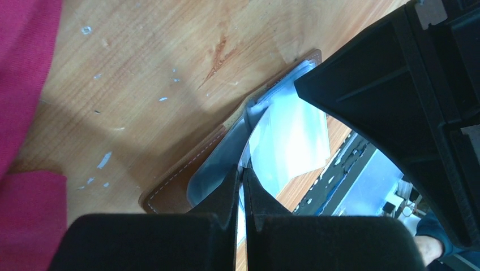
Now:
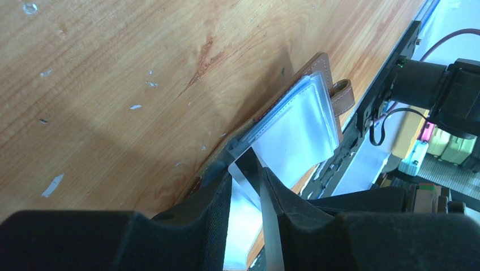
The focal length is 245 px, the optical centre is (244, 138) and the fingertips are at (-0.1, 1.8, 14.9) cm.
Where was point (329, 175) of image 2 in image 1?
[351, 160]
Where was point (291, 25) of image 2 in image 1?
[302, 18]
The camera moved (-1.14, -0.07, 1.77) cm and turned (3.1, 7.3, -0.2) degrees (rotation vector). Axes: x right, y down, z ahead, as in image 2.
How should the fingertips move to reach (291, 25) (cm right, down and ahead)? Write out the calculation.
Same point in image 1: (302, 18)
Lens distortion: small
Without the rotation = (302, 18) rotated by (-3.1, -7.3, 0.2) degrees = (269, 37)
Shift in x = 269 - 291 = -22 px
Pixels from centre = 269 - 244 = 25 px
Depth = (focal length * move right - pixels from centre * move ahead) / shift = (245 * (-1.14) - 25 * 1.77) / (-22) = (-279.3 - 44.25) / (-22) = -323.55 / (-22) = 14.7 cm
Right of the camera = (x - centre x) * depth / focal length = (291 - 244) * 14.7 / 245 = 2.8 cm
Down from the camera = (y - centre y) * depth / focal length = (25 - 138) * 14.7 / 245 = -6.8 cm
Offset = (right, down, depth) - fingertips = (2.8, -6.8, 14.7) - (-0.1, 1.8, 14.9) = (2.9, -8.6, -0.2) cm
Between the fingers? no
